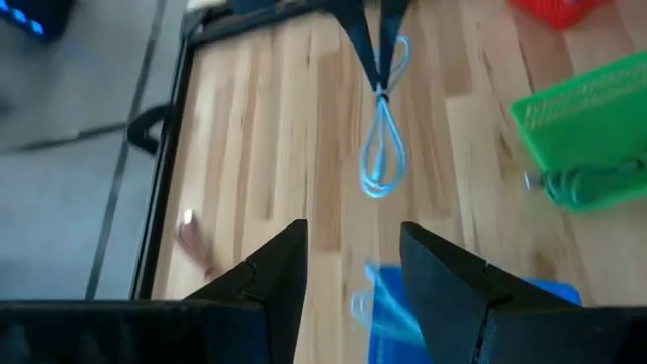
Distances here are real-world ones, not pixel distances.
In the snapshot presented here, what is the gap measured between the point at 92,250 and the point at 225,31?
6.223 ft

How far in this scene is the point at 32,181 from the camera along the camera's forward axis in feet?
7.87

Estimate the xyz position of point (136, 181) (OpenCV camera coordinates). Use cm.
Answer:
(-114.0, -2.3, 196.2)

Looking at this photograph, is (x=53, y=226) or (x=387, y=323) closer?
(x=387, y=323)

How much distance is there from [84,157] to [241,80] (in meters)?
2.33

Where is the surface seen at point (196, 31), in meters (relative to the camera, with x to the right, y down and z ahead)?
(-0.242, -0.287, 0.607)

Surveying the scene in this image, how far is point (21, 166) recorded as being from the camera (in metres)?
2.52

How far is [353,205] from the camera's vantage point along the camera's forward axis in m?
0.39

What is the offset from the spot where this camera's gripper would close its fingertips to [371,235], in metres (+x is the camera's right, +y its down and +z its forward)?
(0.041, 0.037, 0.262)

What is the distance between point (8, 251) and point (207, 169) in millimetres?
2647

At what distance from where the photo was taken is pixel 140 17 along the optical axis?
2.70 metres

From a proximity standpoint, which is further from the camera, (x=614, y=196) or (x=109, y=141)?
(x=109, y=141)

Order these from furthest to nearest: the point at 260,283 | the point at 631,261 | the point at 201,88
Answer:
the point at 201,88 > the point at 631,261 > the point at 260,283

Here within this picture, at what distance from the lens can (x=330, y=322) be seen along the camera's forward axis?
35.5 centimetres

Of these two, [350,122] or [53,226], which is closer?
[350,122]

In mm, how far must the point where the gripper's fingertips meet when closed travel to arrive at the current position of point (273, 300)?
51

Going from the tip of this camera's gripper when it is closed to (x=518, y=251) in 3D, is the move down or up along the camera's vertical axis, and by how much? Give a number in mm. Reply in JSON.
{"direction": "down", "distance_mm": 44}

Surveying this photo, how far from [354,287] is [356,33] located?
0.830ft

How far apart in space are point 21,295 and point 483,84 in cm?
273.4

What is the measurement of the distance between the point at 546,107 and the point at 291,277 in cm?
34.3

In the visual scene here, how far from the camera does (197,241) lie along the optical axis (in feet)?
1.47

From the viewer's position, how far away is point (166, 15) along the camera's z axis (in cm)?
254.7

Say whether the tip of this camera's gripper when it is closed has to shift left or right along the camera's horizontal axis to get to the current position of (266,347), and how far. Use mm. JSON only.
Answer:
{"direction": "left", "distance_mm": 21}

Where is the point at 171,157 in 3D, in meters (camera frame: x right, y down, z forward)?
(-0.251, -0.046, 0.528)

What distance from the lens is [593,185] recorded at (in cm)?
25.3

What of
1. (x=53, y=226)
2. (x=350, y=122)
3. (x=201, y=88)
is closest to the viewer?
(x=350, y=122)

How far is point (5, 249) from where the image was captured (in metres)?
2.22
